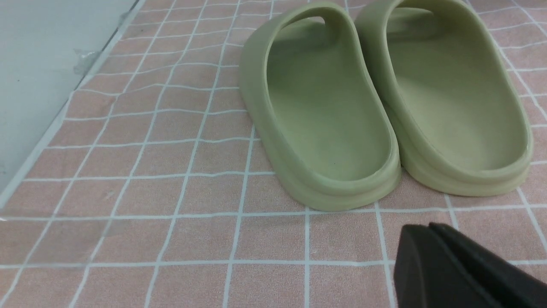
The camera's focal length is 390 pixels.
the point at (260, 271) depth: 24cm
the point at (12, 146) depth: 40cm
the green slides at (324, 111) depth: 32cm
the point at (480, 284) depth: 9cm
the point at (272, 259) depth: 25cm
